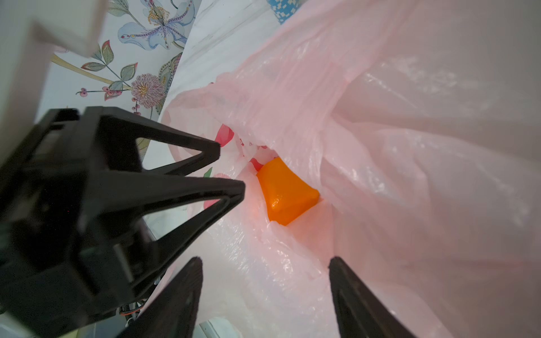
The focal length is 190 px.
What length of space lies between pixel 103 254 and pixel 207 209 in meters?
0.053

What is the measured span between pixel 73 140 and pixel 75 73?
52.1cm

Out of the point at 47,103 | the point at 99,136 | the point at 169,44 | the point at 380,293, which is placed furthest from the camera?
the point at 169,44

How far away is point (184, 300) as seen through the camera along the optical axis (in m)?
0.076

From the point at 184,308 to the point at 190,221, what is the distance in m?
0.047

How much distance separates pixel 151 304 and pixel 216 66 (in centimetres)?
42.7

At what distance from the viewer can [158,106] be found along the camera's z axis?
1.919 feet

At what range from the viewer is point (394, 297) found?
15.5cm

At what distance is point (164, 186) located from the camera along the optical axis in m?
0.089

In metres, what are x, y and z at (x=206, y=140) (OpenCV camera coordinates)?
(-0.045, -0.014, 0.149)

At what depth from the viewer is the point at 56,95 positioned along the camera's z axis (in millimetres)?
429

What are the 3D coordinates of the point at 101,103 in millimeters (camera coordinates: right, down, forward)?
(-418, -136, 489)

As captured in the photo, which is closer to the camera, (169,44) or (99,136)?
(99,136)

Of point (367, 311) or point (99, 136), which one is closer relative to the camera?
point (367, 311)

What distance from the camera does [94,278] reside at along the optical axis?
8.1 cm

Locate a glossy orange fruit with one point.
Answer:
(285, 191)

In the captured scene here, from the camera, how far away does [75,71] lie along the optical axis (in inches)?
17.34

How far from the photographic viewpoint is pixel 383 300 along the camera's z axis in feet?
0.522
